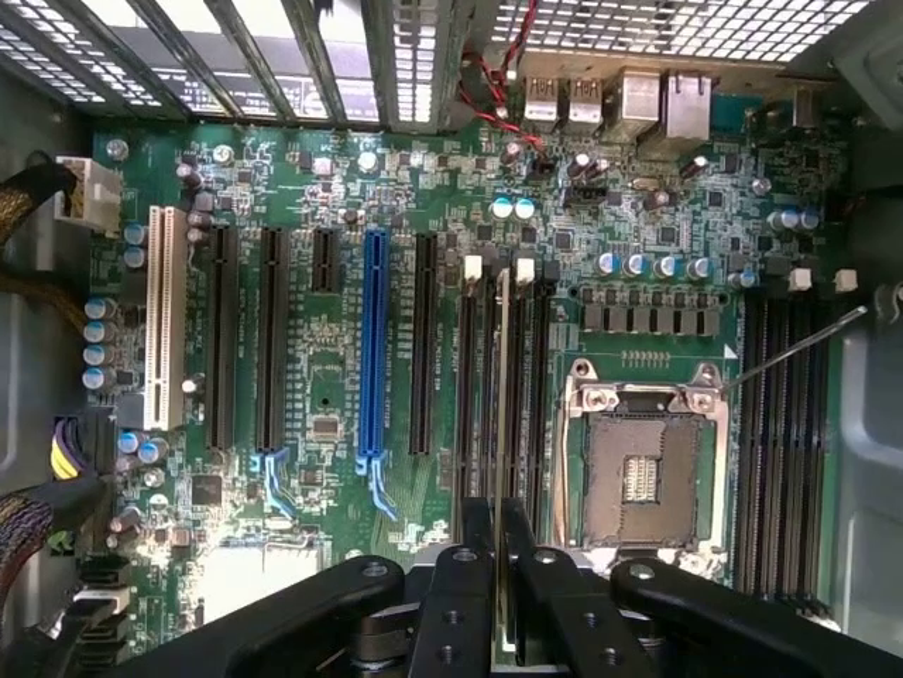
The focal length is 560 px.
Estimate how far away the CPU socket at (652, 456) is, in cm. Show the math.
Real span ≈ 7.7 cm
Edges: (553, 452), (725, 459)
Span in the image = sqrt((725 - 553)^2 + (459 - 452)^2) = 172 px
Distance = focal length * real span / span in the image = 560 * 7.7 / 172 = 25.1 cm
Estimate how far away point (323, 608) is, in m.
0.09
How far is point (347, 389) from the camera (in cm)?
23.1
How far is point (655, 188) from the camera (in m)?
0.24
